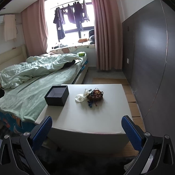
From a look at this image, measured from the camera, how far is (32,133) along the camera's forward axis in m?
0.061

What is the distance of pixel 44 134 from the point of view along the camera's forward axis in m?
0.075

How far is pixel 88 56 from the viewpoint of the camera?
1.842m

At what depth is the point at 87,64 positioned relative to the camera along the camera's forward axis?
1.766 metres

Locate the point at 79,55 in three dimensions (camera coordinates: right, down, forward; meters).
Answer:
(-0.153, -0.600, 1.451)

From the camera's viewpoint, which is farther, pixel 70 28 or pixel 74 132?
pixel 70 28

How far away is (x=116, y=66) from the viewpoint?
1760 mm

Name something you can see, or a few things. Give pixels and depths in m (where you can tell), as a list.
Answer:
- green-covered bed (34, 91): 0.554 m
- pale table (85, 118): 0.325 m
- open black box (57, 96)

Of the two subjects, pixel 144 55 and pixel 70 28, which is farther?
pixel 70 28

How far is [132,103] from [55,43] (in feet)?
9.283

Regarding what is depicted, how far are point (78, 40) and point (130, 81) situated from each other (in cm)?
192.6

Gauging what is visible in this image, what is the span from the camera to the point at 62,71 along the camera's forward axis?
2.918ft

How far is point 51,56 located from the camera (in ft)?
4.396

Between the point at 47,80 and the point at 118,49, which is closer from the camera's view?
the point at 47,80

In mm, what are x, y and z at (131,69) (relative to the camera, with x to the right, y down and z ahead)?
(703, -296, 1175)

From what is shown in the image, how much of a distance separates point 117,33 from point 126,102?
160.5 cm

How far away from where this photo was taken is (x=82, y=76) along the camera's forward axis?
4.321 ft

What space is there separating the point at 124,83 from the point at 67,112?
4.161 ft
